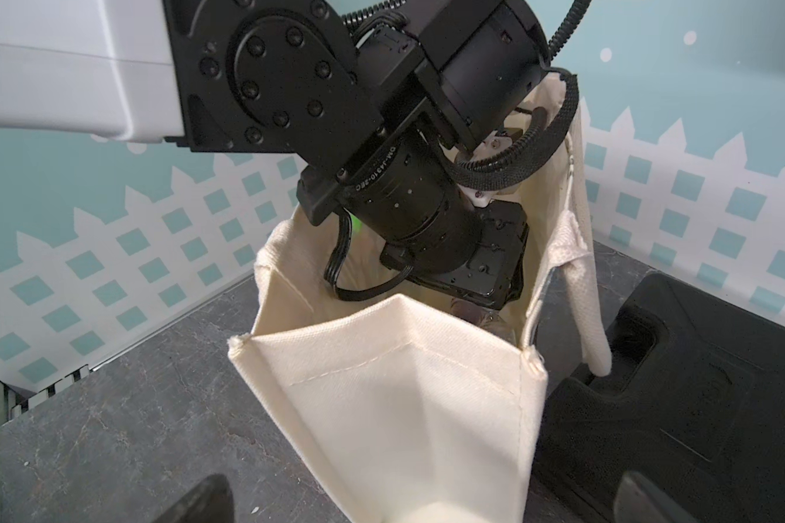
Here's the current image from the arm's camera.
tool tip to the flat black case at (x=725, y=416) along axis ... 16.6 cm
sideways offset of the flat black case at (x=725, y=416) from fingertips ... 22.8 cm to the right
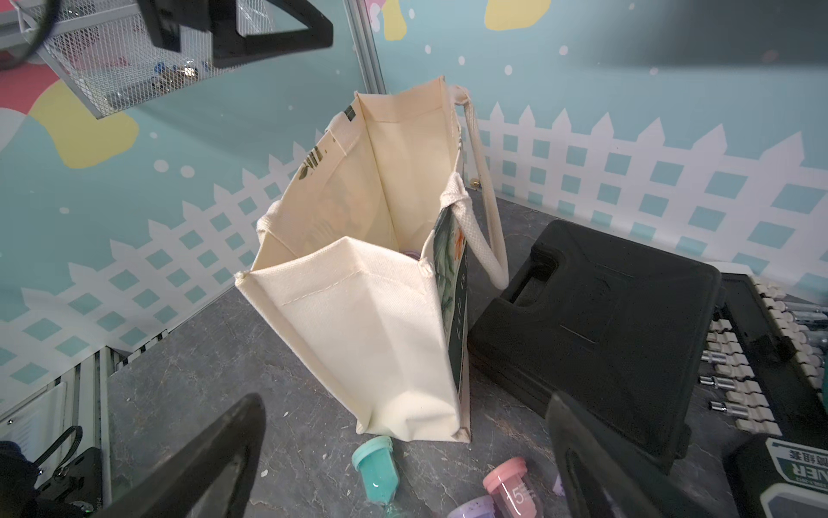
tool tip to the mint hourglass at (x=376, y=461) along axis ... 11.0 cm
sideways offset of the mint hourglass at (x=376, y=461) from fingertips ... 3.2 cm to the left
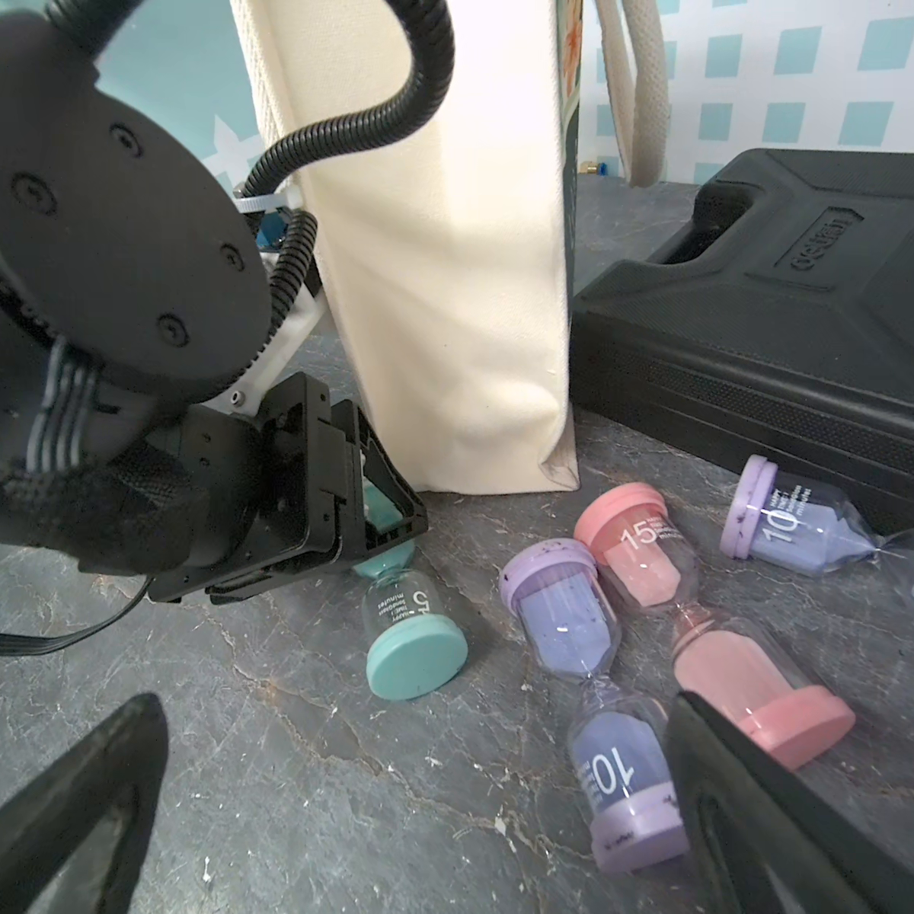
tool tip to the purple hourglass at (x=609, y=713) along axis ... 5.6 cm
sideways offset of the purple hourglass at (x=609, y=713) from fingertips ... 6.5 cm to the right
